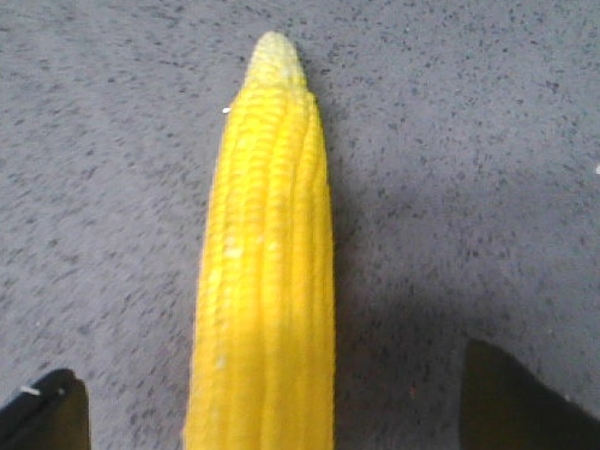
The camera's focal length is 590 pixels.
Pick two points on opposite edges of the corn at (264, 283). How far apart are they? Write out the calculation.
Actual size ≈ 4.8 cm
Edge pixels: (199, 283), (332, 285)
Size in pixels = √((332 − 199)² + (285 − 283)²) = 133 px
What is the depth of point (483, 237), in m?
0.252
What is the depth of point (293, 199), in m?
0.211
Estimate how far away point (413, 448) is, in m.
0.228
